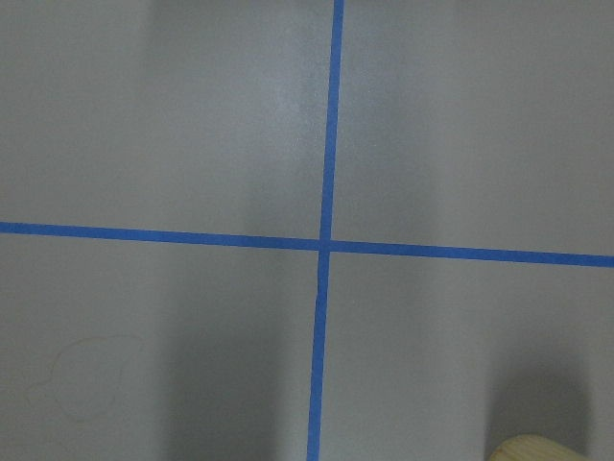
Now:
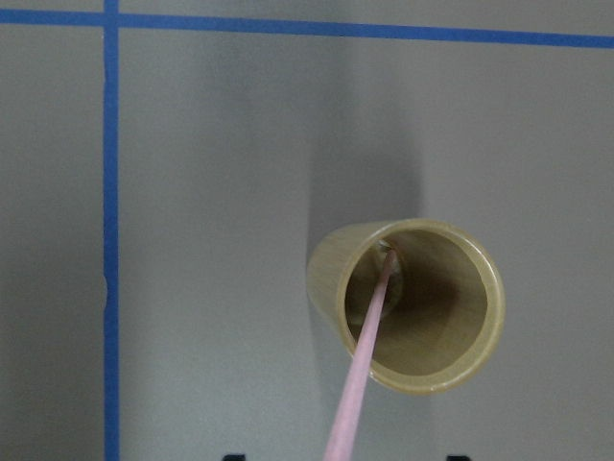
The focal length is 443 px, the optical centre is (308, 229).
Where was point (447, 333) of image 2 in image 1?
out of view
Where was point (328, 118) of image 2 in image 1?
[500, 332]
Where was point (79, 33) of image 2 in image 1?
[299, 254]
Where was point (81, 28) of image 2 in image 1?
[301, 251]
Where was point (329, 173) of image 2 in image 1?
[502, 382]
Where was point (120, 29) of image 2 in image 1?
[331, 252]
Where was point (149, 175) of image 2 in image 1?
[346, 374]
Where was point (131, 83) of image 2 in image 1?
[337, 295]
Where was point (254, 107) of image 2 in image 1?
[436, 319]
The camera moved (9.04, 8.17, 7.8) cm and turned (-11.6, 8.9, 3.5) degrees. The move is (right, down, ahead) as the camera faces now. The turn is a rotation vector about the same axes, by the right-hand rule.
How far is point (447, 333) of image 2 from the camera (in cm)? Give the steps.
Same point in image 1: out of view, so can't triangulate
Depth ≈ 23.5 cm
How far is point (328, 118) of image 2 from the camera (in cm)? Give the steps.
Same point in image 1: (500, 332)
Lens distortion: small
Without the rotation = (500, 332) rotated by (11.6, -8.9, -3.5) degrees = (422, 229)
Parallax in y = 229 − 118 = 111 px
Pixels from centre = 229 − 229 = 0 px
Depth = (focal length × move down − pixels from centre × move ahead) / parallax = (443 × 8.17 − 0 × 7.8) / 111 = (3619.31 − 0) / 111 = 3619.31 / 111 = 32.6 cm
